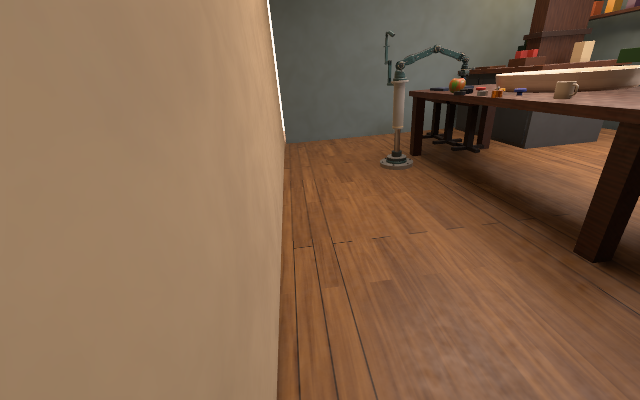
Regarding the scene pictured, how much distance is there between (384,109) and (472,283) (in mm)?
3915

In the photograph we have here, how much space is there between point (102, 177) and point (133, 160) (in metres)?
0.049

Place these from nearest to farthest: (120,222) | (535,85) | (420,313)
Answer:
(120,222)
(420,313)
(535,85)

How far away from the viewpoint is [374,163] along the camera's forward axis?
335.2cm

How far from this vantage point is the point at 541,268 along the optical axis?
1.443 meters

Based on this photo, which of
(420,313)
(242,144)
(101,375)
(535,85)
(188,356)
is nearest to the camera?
(101,375)

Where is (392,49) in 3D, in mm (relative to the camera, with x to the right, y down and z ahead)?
(1160, -2407, 4375)

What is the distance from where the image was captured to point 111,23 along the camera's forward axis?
0.837 ft

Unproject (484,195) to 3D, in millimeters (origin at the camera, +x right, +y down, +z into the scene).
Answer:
(1385, -38, 2303)

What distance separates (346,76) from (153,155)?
463.5 centimetres

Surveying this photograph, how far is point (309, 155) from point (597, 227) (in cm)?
307.8

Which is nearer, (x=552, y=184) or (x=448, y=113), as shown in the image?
(x=552, y=184)

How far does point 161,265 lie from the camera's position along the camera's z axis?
0.295 metres

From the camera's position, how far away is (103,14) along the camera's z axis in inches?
9.64

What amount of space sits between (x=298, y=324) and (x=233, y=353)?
76.3 centimetres

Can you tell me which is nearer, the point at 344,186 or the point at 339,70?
the point at 344,186

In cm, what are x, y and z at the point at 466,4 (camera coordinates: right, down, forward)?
(227.1, -303.0, 424.0)

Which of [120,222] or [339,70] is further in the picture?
[339,70]

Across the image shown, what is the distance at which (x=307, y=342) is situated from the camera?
113.9cm

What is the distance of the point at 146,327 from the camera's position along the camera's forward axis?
0.842 feet

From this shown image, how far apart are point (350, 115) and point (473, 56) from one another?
7.349ft

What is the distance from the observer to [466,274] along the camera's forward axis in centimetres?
144.3

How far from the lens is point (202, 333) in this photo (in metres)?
0.383
